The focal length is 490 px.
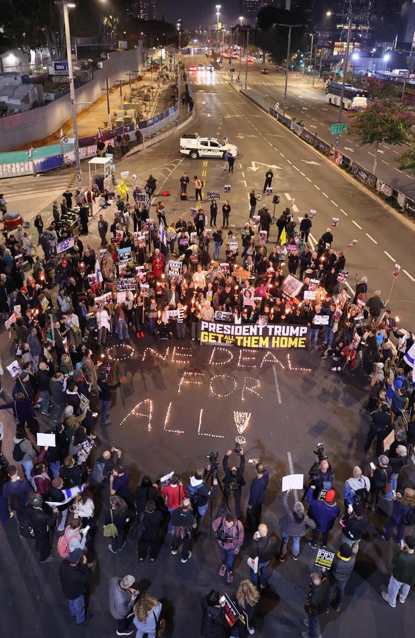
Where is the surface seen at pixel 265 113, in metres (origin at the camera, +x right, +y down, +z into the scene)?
(7.68, -27.38, 65.25)

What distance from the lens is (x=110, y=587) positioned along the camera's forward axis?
7762 millimetres

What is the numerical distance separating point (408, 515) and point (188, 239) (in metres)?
14.8

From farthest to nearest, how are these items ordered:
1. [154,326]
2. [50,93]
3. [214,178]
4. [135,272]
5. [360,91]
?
[360,91]
[50,93]
[214,178]
[135,272]
[154,326]

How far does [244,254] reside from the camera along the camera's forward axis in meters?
21.5

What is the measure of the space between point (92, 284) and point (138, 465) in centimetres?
736

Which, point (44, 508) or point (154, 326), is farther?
point (154, 326)

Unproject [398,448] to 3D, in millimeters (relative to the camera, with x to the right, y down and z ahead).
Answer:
(3976, 2688, 10203)

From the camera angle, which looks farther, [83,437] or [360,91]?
[360,91]

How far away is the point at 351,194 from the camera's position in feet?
112

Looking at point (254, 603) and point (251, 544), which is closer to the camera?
point (254, 603)

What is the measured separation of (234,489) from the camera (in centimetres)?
1037

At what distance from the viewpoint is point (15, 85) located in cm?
4747

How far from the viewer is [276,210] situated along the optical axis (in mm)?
30047

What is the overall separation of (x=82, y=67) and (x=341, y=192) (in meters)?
52.4

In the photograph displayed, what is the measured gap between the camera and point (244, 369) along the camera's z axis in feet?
49.7

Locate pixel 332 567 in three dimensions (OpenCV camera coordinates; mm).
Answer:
(2075, 4114, 8117)

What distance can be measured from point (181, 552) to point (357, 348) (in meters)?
8.14

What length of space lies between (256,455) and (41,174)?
31745 millimetres

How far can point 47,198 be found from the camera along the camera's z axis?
1234 inches

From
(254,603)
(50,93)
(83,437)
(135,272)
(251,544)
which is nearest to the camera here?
(254,603)

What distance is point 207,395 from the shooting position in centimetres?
1390

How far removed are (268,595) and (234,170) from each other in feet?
114
